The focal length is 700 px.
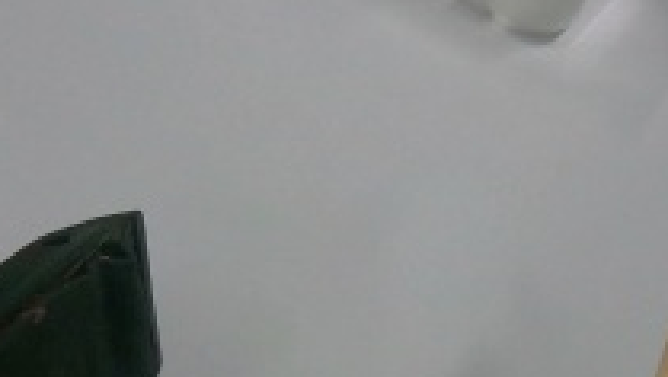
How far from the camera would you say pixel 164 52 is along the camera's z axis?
26.6 centimetres

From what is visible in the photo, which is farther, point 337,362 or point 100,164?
point 100,164

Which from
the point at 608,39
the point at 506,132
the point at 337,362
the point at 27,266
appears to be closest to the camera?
the point at 27,266

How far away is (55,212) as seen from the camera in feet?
0.684

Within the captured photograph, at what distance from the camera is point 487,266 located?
0.220m

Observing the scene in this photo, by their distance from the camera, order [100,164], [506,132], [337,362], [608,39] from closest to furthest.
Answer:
1. [337,362]
2. [100,164]
3. [506,132]
4. [608,39]

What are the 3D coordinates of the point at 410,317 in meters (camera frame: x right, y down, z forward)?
(0.023, 0.038, 0.202)

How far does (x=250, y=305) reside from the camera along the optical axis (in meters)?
0.197

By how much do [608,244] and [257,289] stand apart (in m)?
0.125

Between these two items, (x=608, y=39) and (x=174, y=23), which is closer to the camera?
(x=174, y=23)

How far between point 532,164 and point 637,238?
0.157ft

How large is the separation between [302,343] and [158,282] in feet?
0.140

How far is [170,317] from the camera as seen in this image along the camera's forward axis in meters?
0.190

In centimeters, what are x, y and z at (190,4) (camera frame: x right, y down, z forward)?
(-5.6, -7.3, 29.0)

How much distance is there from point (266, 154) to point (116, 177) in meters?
0.047

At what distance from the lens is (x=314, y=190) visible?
231 mm

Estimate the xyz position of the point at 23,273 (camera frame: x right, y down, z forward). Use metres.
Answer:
(-0.031, 0.009, 0.076)

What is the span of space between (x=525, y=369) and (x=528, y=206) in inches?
2.67

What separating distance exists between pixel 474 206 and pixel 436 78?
0.070 metres

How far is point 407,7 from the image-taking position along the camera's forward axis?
12.52 inches

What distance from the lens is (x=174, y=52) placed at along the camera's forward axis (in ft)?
0.875

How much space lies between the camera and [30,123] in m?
0.231

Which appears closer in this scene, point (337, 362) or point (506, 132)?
point (337, 362)
